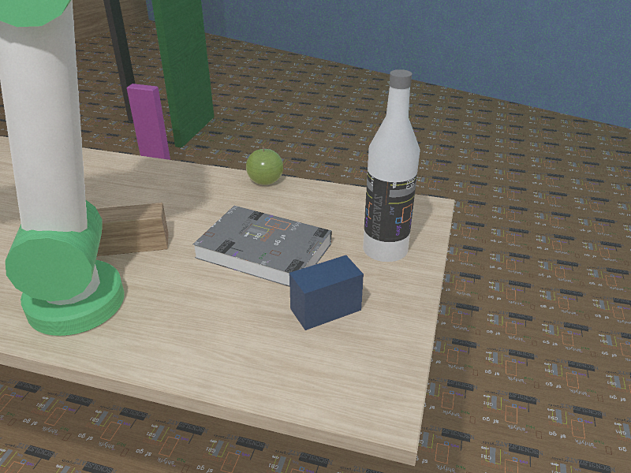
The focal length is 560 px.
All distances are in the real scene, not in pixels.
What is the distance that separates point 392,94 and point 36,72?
445mm

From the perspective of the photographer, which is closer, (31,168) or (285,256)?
(31,168)

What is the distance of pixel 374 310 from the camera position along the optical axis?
82.6 centimetres

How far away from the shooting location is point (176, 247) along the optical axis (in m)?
0.954

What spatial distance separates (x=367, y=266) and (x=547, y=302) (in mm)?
1191

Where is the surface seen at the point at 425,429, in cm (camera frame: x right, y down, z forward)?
(28.8, 50.4, 147.0)

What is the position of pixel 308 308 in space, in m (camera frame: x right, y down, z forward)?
(-0.010, 0.099, 0.771)

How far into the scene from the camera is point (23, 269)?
2.365 feet

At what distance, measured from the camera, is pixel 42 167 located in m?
0.665

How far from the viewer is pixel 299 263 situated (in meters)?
0.871

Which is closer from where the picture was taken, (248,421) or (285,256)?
(248,421)

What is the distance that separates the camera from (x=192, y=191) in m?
1.101

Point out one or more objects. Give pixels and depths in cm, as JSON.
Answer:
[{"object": "bottle", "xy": [391, 176], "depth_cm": 82.8}, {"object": "block", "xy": [326, 292], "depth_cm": 77.1}, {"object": "book", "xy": [262, 244], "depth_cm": 91.1}]

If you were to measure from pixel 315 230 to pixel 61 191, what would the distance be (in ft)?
1.323

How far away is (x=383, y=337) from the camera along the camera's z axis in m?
0.782

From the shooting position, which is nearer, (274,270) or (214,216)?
(274,270)

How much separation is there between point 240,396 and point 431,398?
0.978m

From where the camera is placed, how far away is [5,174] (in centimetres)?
115.7
